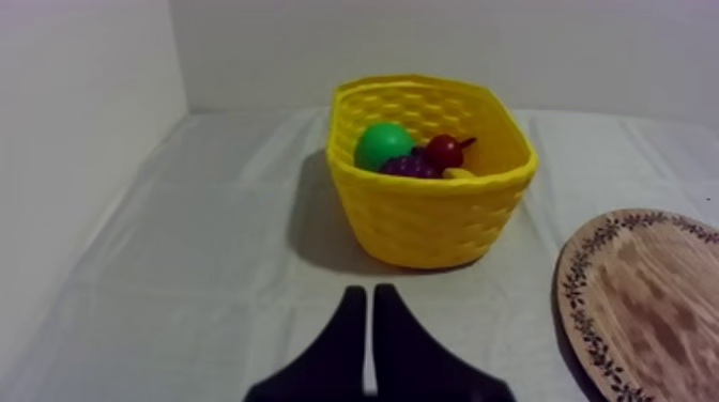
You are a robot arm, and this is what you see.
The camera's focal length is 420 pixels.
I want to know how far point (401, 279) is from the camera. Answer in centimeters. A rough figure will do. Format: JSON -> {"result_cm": 38}
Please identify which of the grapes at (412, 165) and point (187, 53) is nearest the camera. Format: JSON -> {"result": "grapes at (412, 165)"}
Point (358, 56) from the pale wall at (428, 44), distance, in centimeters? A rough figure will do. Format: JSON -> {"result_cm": 12}
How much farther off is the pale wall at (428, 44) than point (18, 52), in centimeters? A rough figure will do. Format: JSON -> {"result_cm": 34}
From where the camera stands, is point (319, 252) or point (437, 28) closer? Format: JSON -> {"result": "point (319, 252)"}
